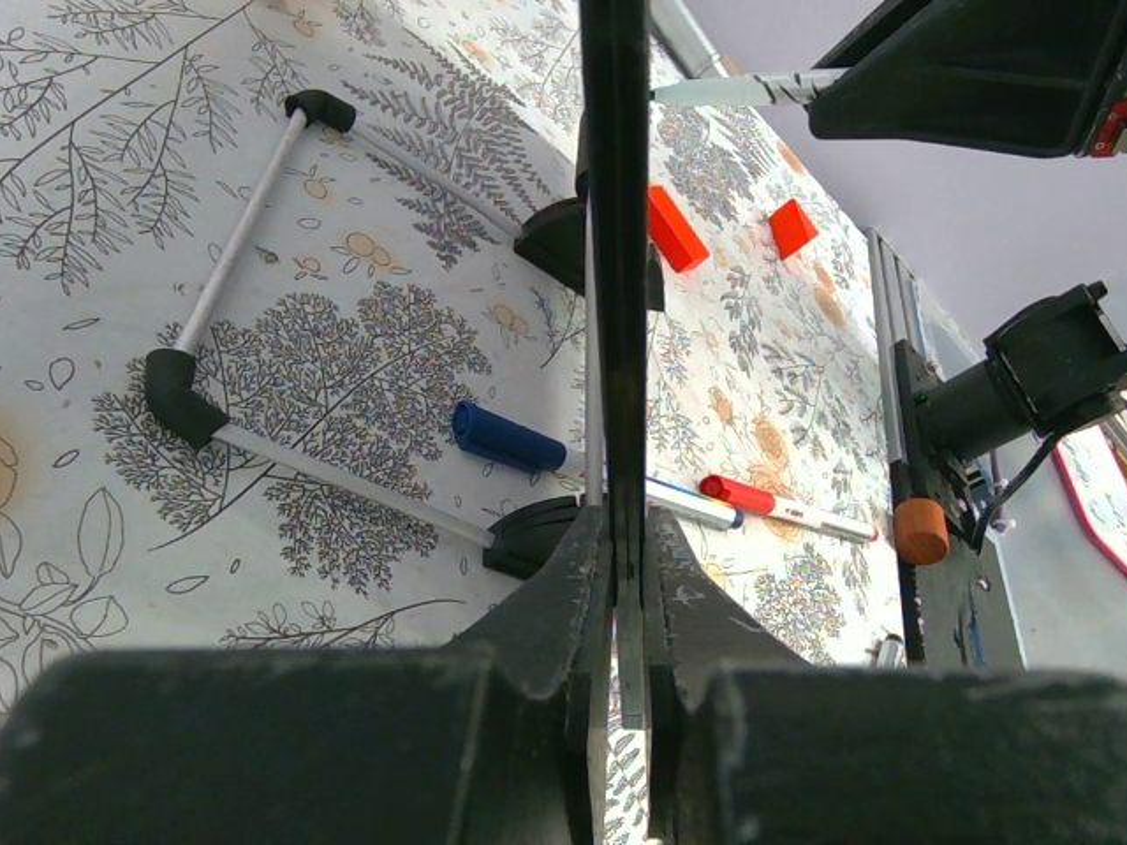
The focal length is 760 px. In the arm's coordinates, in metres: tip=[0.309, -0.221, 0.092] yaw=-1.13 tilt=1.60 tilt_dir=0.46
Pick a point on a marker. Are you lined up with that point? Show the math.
Marker: pixel (738, 493)
Going straight down, the gripper lands at: (409, 667)
Gap right in the image ~ 0.130 m
Gap up in the image ~ 0.117 m
Image right, in the arm's axes = (cos(yaw), sin(yaw)) = (cos(-1.13), sin(-1.13)) = (0.427, -0.904)
Image up, in the arm's axes = (-sin(yaw), cos(yaw)) = (0.904, 0.427)
Move = gap right * image right + gap up * image up = 0.130 * (0.427, -0.904) + 0.117 * (0.904, 0.427) = (0.161, -0.068) m
Target = tip + move = (0.309, -0.221) + (0.161, -0.068) = (0.470, -0.289) m
Length of the move = sqrt(0.161**2 + (-0.068)**2) = 0.175 m
Lined up (within 0.02 m)? 0.175 >= 0.02, so no
